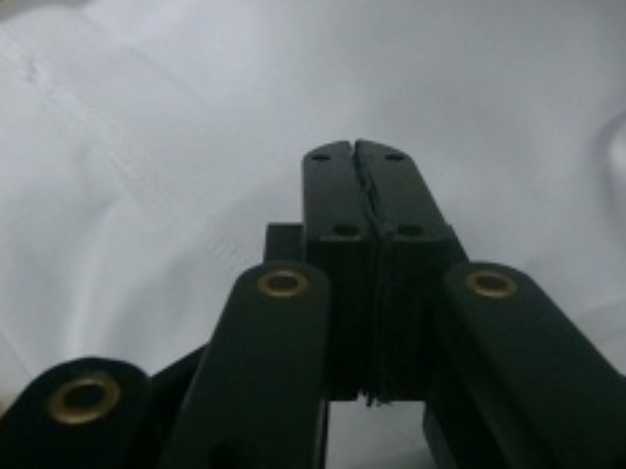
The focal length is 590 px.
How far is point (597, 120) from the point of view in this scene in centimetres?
10.7

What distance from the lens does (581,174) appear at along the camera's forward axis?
10.9cm

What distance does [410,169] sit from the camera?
0.329 feet

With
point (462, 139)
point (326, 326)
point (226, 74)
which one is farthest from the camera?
point (226, 74)

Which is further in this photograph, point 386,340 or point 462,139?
point 462,139

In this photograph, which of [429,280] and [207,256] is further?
[207,256]

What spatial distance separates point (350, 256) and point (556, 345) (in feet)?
0.097

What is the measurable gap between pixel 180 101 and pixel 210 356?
3.68 inches

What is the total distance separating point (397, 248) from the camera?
3.23 inches

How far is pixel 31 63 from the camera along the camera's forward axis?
0.139 m

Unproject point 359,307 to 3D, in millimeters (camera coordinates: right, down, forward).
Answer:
(7, 11, 87)

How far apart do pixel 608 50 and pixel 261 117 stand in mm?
75

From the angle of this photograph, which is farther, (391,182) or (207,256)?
(207,256)

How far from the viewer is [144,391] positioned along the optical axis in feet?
0.199

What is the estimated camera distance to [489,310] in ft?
0.239

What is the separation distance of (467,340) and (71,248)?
97mm

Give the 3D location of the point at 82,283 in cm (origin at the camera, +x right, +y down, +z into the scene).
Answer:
(-5.2, 1.1, 13.4)

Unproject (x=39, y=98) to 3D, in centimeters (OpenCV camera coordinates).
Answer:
(-6.5, -3.2, 13.7)

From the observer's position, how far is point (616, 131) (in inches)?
4.14

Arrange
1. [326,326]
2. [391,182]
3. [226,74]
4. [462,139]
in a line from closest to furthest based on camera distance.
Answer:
1. [326,326]
2. [391,182]
3. [462,139]
4. [226,74]

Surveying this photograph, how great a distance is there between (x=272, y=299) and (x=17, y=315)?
0.083m

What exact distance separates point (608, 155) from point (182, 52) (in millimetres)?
100

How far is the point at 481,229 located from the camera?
0.117 m
